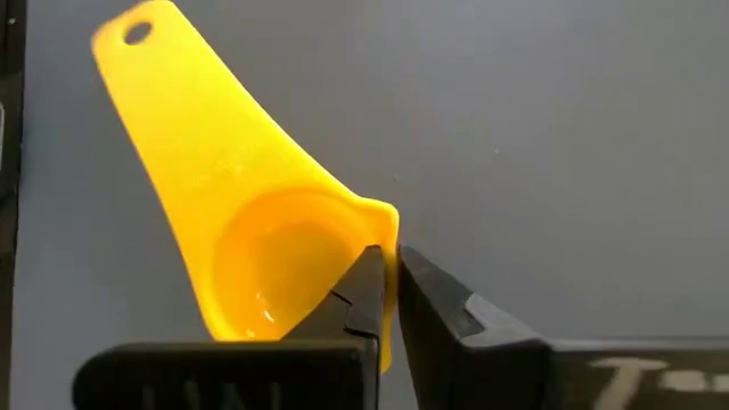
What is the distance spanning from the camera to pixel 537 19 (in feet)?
0.434

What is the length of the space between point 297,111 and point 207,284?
0.069 meters

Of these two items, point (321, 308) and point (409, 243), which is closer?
point (321, 308)

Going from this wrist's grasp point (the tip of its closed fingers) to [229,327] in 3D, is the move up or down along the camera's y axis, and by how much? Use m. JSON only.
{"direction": "down", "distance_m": 0.020}

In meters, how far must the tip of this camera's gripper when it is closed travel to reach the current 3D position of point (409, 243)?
0.015

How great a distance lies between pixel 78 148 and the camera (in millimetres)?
153

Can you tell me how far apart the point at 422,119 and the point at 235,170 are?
67 millimetres

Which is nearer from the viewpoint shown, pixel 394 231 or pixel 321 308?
pixel 321 308

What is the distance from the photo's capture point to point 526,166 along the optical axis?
12.1cm

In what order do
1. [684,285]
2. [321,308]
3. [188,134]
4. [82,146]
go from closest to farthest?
1. [321,308]
2. [684,285]
3. [188,134]
4. [82,146]

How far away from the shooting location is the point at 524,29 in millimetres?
132

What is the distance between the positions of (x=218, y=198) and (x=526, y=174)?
10.2cm

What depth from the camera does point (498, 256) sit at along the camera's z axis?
117mm

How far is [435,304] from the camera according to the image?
0.070 metres

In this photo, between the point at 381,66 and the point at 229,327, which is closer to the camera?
the point at 229,327

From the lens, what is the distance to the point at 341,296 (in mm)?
74

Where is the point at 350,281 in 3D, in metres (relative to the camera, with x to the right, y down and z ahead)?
(-0.003, 0.017, 0.081)

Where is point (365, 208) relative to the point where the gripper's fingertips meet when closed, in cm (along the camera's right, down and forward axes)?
(-1.0, -1.7, 0.3)

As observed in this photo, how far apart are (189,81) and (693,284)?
17.6 centimetres

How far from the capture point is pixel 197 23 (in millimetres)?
157

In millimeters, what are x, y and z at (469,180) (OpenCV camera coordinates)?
(36, -8, 123)

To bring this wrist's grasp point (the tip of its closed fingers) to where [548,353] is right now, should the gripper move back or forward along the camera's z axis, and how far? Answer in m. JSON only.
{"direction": "back", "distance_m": 0.074}

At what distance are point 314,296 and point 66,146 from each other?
0.419ft

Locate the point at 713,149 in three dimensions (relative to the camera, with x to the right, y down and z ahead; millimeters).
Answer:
(108, -17, 113)

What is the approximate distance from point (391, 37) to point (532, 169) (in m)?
0.071

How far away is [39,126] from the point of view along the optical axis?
0.158 m

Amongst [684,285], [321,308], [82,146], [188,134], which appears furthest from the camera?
[82,146]
